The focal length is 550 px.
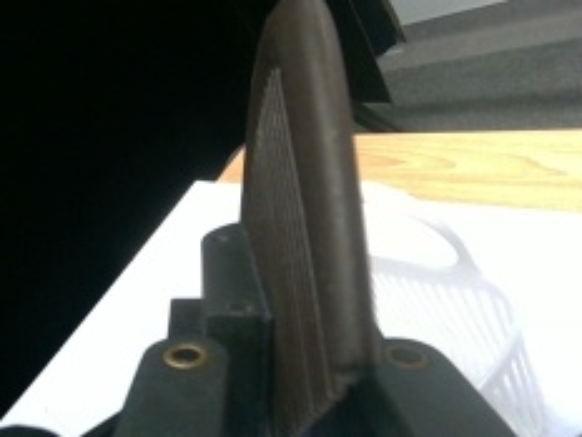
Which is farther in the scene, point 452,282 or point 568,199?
point 568,199

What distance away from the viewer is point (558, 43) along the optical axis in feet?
5.267

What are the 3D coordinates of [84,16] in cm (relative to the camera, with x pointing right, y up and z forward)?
(-46.9, 45.9, 119.8)

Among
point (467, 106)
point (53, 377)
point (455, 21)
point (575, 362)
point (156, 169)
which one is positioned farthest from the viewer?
point (455, 21)

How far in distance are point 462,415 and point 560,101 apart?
1.549 metres

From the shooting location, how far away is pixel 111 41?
1257 millimetres

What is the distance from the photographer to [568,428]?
281mm

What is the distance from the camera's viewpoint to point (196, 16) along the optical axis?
1444 millimetres

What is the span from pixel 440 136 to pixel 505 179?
9.0 centimetres

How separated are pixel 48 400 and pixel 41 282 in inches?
29.75

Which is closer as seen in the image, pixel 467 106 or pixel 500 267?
pixel 500 267

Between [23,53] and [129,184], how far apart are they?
38.4 centimetres

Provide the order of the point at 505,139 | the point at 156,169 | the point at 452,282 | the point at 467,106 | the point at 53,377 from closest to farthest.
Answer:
1. the point at 452,282
2. the point at 505,139
3. the point at 53,377
4. the point at 156,169
5. the point at 467,106

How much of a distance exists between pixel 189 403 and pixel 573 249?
13.26 inches

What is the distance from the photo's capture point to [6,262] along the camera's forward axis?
110.4cm

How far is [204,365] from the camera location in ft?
0.233

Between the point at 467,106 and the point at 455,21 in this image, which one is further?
the point at 455,21

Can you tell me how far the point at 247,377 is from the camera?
84 millimetres

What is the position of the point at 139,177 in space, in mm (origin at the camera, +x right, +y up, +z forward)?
(-386, 105, 1349)

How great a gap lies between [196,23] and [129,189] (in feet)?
1.584

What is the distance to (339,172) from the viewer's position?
65 mm

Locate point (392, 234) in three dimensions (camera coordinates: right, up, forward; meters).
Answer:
(0.076, -0.013, 0.436)

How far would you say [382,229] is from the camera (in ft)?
1.456
